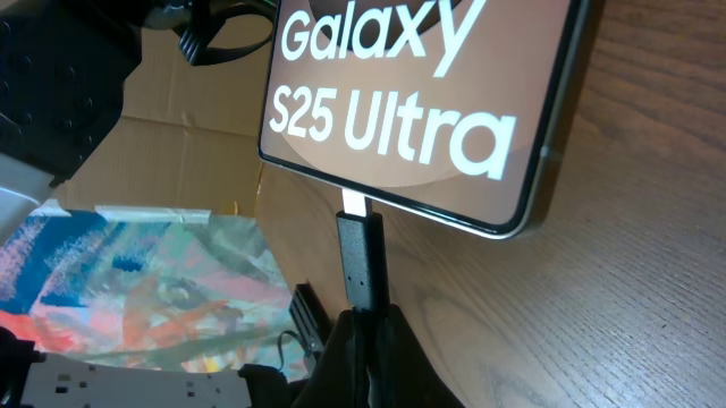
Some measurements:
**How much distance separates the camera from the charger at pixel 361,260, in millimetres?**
91

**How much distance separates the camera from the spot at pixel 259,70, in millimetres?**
787

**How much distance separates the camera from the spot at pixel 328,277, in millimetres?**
580

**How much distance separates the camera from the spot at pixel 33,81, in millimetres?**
147

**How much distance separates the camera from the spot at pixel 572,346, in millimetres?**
266

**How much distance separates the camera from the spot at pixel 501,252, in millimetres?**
320

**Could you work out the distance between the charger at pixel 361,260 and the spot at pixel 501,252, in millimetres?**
262

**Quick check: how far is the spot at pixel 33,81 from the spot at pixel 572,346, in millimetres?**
346

